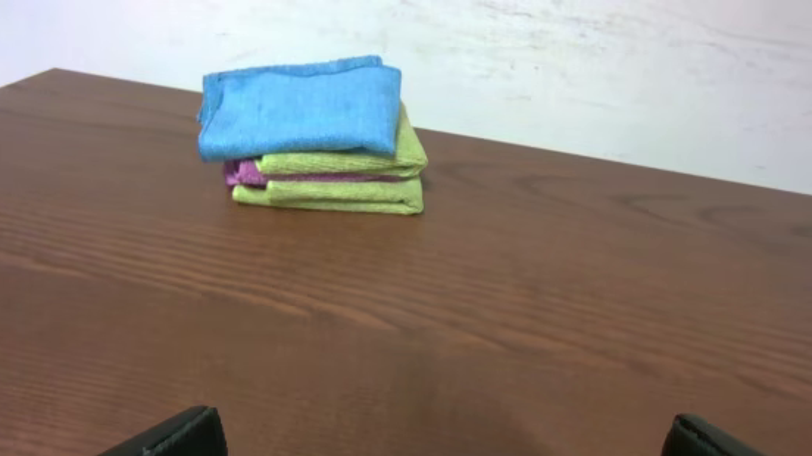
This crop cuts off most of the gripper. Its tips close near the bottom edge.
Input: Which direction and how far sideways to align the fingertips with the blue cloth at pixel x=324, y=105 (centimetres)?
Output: Looks like 10.0 centimeters left.
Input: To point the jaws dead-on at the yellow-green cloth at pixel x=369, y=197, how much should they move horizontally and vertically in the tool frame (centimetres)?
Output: The gripper should go 6.3 centimeters left and 6.2 centimeters down.
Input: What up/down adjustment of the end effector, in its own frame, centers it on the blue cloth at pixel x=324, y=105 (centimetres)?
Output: I'd say 1.6 centimeters up.
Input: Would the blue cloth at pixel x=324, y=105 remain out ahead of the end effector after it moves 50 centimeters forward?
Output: no
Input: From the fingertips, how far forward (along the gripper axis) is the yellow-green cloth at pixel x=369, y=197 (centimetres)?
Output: 34.1 centimeters from the fingertips.
